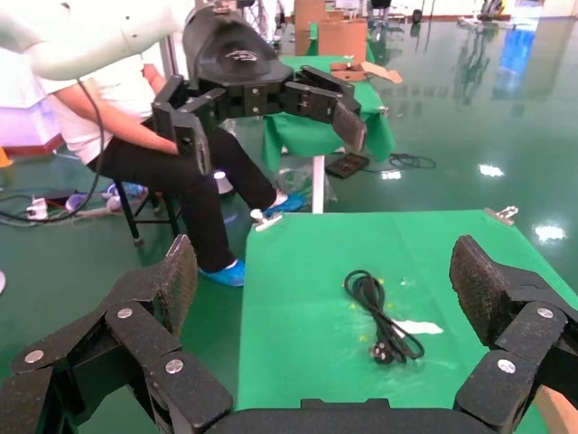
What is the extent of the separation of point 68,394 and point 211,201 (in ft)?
3.947

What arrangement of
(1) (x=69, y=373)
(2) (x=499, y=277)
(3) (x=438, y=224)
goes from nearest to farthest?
(1) (x=69, y=373) < (2) (x=499, y=277) < (3) (x=438, y=224)

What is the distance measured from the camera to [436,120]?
113.85 inches

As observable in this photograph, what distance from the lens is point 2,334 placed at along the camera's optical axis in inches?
57.28

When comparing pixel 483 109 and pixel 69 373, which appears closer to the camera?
pixel 69 373

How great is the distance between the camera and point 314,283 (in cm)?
69.8

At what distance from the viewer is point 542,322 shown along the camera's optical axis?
9.1cm

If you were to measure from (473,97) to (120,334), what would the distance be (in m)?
3.732

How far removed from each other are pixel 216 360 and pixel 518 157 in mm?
2153

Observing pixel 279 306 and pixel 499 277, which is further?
pixel 279 306

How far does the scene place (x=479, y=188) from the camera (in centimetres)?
210.8

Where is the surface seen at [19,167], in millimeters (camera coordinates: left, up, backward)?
(1758, 321, -2585)

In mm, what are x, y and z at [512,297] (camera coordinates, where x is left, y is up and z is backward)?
(-61, -22, -105)

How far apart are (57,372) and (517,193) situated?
2332 mm

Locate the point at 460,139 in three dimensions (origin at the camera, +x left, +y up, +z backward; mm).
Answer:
(-1153, 520, -2628)

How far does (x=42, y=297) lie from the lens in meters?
1.609

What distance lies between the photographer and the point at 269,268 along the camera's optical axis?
73.4 cm

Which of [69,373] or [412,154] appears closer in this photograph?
[69,373]

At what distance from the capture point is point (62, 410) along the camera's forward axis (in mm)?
83

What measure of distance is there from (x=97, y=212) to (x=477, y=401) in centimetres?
230.0

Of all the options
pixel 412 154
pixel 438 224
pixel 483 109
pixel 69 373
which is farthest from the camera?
pixel 483 109

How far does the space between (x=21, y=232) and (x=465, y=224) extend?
208.6 cm

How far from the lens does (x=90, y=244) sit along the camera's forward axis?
190.0 cm
